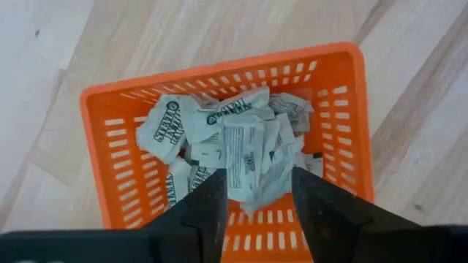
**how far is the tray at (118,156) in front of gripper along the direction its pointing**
4.0 cm

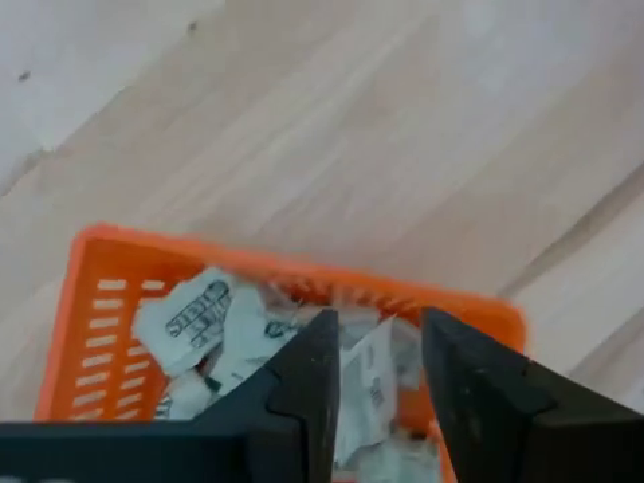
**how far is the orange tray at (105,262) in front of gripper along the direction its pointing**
4.5 cm

